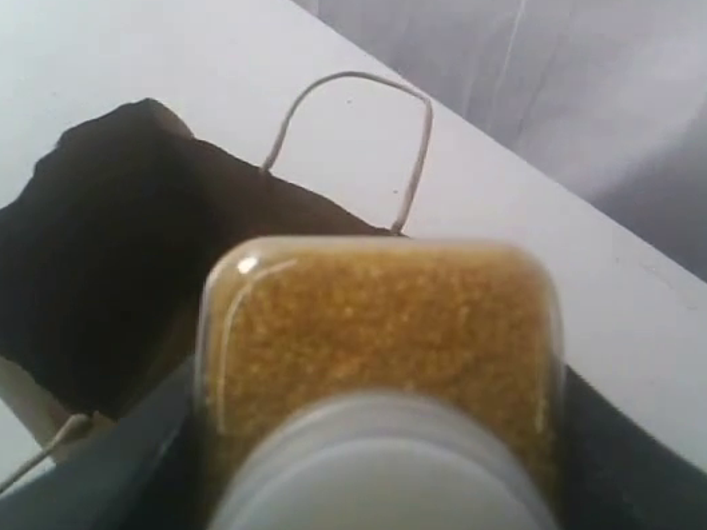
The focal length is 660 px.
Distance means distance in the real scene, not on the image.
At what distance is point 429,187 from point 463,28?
0.227m

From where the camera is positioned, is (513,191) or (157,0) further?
(157,0)

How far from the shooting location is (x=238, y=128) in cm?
68.4

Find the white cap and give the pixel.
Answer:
(385, 459)

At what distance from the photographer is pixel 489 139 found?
71.0 centimetres

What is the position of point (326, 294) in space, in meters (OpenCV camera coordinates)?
(-0.004, 0.004, 0.095)

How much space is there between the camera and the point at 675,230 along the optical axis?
2.259 feet

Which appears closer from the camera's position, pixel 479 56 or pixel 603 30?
pixel 603 30

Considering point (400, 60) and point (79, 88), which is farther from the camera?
point (400, 60)

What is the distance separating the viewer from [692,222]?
669 mm

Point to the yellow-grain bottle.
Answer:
(377, 329)

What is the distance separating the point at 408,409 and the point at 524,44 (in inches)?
27.14

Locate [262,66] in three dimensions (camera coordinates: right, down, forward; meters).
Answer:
(-0.103, -0.227, 0.741)

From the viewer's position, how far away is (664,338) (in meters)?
0.590

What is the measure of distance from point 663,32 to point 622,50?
0.046 m

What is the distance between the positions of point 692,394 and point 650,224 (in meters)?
0.213

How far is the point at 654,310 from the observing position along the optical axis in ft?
1.989

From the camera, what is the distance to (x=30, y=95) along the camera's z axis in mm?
682

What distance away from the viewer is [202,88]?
0.711 m
